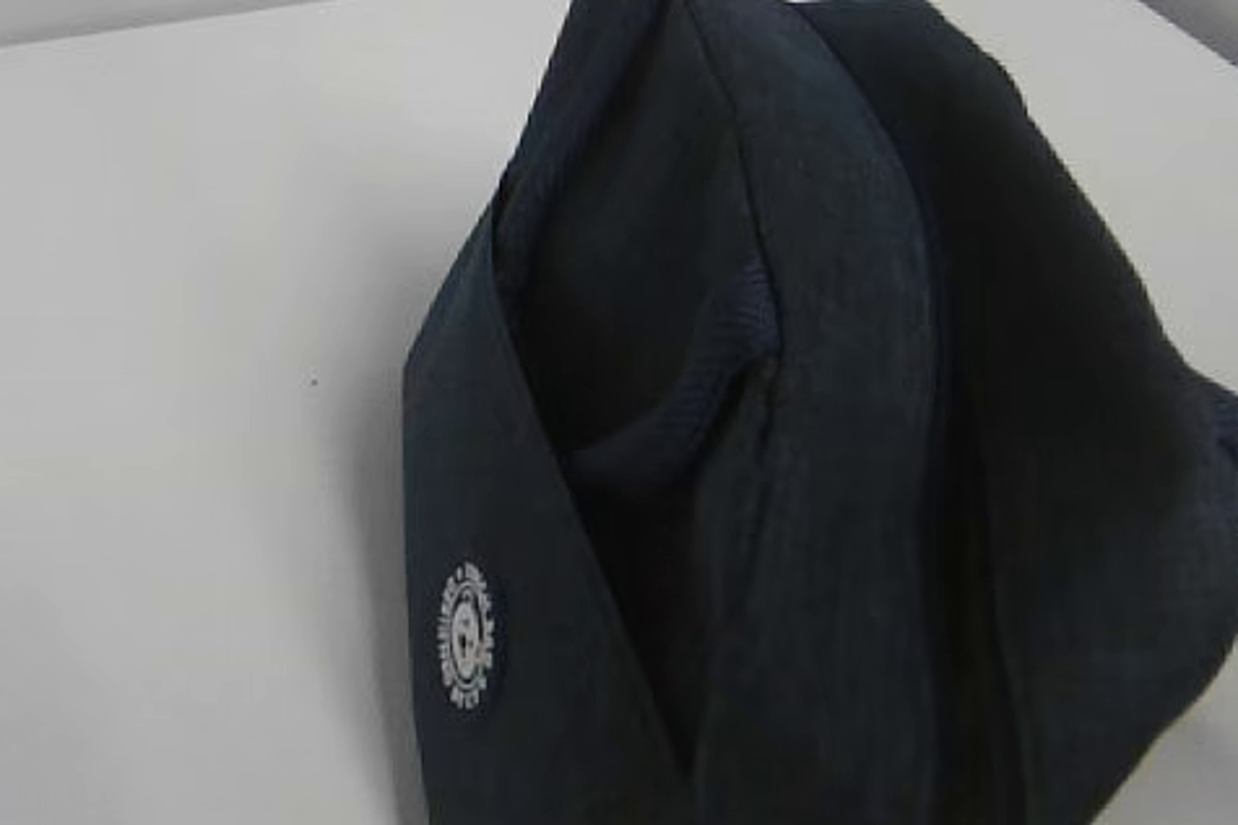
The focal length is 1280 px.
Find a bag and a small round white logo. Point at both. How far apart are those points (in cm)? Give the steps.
Bag: pixel (830, 498), depth ~ 23.7 cm
Small round white logo: pixel (466, 602), depth ~ 33.0 cm
Gap across the image ~ 7.8 cm
Depth gap = 33.0 - 23.7 = 9.3 cm
Total distance = sqrt(gap across the image**2 + depth gap**2) = sqrt(7.8**2 + 9.3**2) = 12.1 cm
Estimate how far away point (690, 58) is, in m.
0.291
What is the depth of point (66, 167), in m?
0.502
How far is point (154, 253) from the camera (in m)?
0.477
